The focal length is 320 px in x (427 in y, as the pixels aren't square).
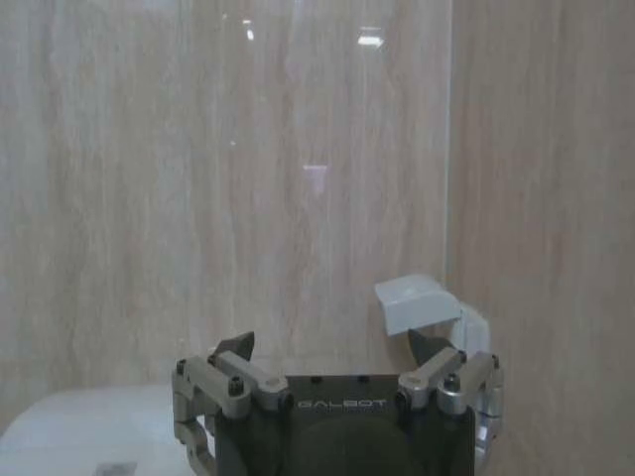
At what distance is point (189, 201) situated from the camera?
547 millimetres

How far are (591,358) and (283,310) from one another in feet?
1.32

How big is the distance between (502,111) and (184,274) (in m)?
0.51

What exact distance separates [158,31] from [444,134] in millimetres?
507

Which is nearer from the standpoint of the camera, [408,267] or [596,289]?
[596,289]

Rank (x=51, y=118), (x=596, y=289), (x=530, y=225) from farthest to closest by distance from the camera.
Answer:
(x=51, y=118), (x=530, y=225), (x=596, y=289)

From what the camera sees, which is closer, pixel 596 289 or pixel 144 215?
pixel 596 289

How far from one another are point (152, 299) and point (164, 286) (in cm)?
2.6

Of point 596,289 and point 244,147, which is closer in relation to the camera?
point 596,289

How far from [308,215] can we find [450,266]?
25.0 centimetres

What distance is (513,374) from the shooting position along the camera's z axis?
0.38 meters

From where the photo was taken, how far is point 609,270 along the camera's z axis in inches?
10.45

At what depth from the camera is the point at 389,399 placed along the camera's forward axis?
0.393 ft

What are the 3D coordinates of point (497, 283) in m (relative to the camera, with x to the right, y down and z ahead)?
(0.229, 0.039, 0.415)

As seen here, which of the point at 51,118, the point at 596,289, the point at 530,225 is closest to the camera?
the point at 596,289

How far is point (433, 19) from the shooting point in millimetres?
546

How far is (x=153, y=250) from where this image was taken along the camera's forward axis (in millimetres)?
539

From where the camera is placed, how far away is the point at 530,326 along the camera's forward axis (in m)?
0.35

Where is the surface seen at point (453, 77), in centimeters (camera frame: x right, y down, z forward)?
(22.4, -21.0, 54.0)

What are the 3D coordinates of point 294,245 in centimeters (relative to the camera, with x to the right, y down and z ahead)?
(-4.7, 0.3, 55.1)

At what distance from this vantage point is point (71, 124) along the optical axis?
0.53m

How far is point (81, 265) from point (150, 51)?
11.68 inches

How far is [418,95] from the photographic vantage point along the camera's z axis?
1.797 feet
